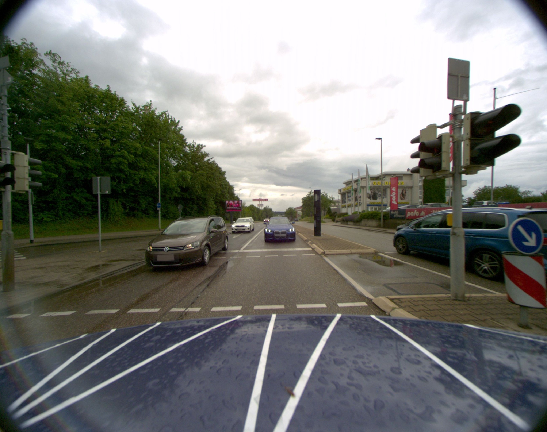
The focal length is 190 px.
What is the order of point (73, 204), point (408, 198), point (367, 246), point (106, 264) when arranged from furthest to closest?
point (408, 198) → point (73, 204) → point (367, 246) → point (106, 264)

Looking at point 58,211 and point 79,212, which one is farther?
point 79,212

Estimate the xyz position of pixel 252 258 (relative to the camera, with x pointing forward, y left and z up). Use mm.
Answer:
(7644, 880, -1602)

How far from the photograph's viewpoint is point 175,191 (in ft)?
92.6

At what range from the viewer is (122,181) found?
890 inches

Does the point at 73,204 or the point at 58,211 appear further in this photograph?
the point at 73,204

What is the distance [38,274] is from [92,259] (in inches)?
67.8

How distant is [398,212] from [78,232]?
101 feet

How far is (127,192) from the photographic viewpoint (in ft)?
73.9

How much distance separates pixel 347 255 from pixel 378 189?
4972 centimetres

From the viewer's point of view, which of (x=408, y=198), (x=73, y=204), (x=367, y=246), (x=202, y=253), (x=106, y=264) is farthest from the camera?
(x=408, y=198)

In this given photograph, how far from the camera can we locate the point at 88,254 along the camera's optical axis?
841 cm

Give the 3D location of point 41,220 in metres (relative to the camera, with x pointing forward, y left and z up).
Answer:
(16.49, 19.98, -0.24)

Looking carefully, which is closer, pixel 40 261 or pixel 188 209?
pixel 40 261

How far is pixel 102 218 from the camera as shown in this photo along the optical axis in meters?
21.3

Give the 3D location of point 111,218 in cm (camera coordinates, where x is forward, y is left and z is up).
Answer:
(2219, 1888, -6)

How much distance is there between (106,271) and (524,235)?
9.13 meters

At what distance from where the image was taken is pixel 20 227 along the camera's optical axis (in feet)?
50.0

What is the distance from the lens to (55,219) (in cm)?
1734

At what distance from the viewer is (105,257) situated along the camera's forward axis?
7921mm

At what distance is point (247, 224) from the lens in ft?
60.8

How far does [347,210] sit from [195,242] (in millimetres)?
60064

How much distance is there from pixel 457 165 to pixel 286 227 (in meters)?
9.19
